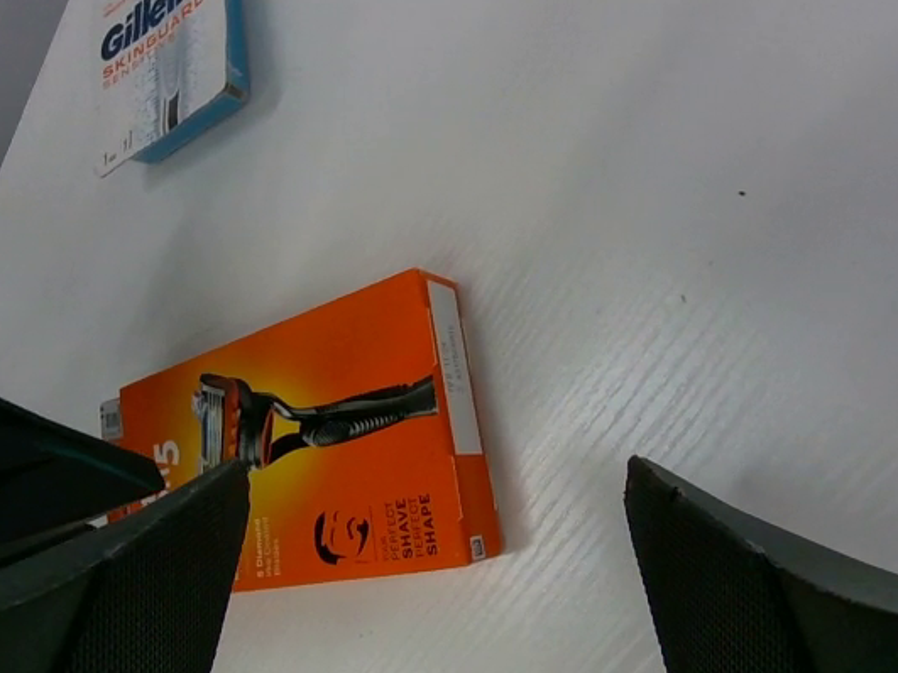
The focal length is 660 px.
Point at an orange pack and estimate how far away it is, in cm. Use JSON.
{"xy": [345, 403], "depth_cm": 23.6}
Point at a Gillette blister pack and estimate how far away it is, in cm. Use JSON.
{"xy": [171, 70], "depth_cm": 31.4}
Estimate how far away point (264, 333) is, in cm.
26.2
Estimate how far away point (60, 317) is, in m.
0.394
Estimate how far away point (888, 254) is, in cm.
17.0
